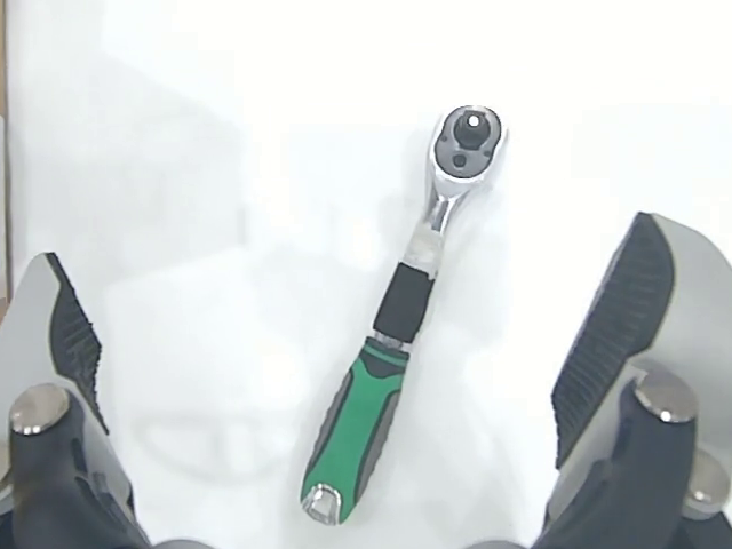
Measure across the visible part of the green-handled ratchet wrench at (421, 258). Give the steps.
True size ≈ 19.3 cm
Edge pixels: (316, 520), (482, 107)
Size in the image = √((482 - 316)² + (520 - 107)²) = 445 px
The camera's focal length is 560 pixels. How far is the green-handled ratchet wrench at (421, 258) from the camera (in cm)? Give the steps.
Distance = focal length × true size / size in the image = 560 × 19.3 / 445 = 24.3 cm
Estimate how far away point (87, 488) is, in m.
0.068
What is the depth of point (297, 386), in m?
0.271
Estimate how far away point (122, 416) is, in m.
0.285
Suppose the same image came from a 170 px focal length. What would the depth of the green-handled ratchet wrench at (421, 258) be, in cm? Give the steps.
Distance = focal length × true size / size in the image = 170 × 19.3 / 445 = 7.4 cm
